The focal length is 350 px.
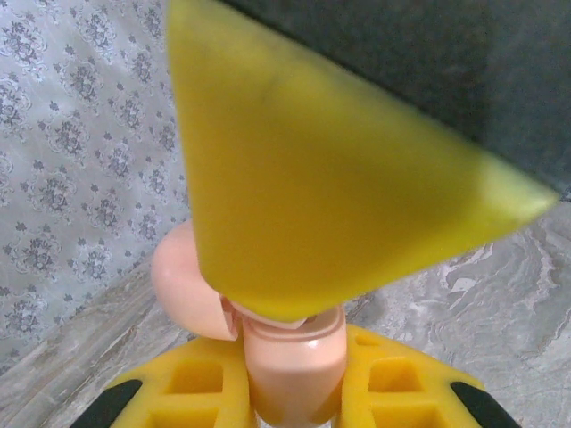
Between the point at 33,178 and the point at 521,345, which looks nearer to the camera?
the point at 521,345

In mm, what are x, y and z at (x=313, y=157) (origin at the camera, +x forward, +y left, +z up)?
(31, -2, 5)

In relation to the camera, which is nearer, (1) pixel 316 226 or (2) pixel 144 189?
(1) pixel 316 226

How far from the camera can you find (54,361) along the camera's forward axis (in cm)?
44.1

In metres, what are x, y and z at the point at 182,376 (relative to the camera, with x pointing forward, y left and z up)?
(0.067, 0.021, -0.031)

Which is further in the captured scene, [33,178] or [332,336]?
[33,178]

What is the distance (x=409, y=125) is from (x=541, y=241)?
0.55 meters

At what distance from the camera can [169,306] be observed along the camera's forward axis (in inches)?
2.57

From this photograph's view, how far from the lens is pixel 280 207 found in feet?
0.12

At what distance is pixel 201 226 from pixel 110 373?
0.46 m

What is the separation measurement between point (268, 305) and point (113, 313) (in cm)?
53.6

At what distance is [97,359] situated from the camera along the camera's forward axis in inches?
16.95

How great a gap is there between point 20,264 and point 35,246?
2.9cm

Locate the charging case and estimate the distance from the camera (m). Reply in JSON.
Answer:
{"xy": [294, 357], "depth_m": 0.060}

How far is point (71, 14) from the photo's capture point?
0.51 m

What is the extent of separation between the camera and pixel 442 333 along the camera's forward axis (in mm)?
373

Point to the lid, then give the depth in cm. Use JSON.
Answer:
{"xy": [183, 281], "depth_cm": 6.2}

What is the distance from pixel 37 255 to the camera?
1.608 feet

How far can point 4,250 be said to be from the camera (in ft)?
1.50
